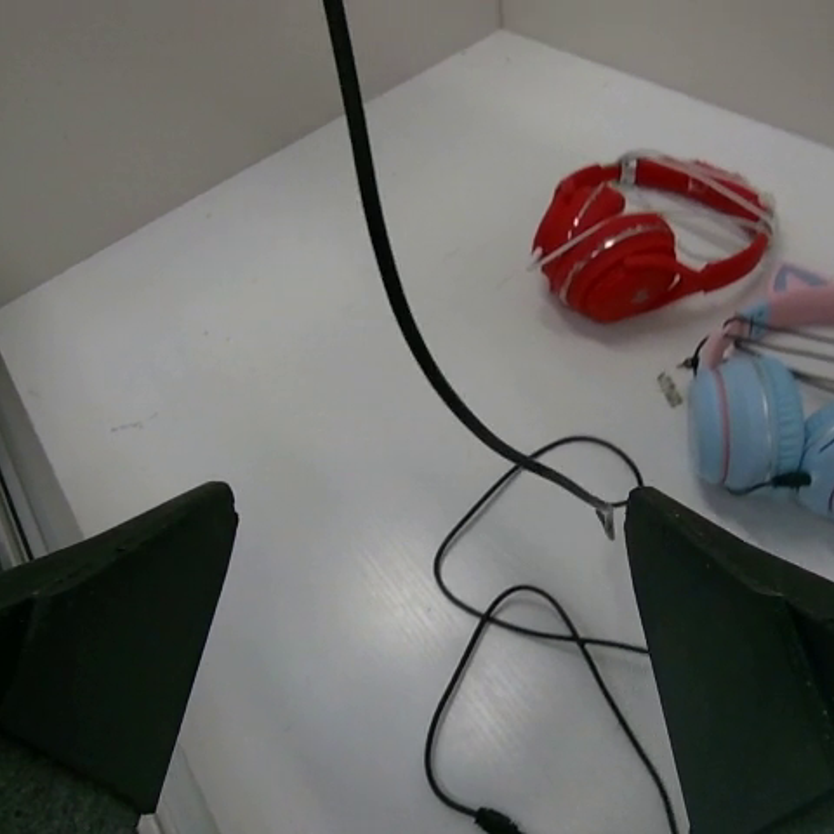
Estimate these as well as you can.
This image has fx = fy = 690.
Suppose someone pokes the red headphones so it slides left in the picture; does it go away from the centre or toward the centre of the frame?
toward the centre
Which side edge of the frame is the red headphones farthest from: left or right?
left
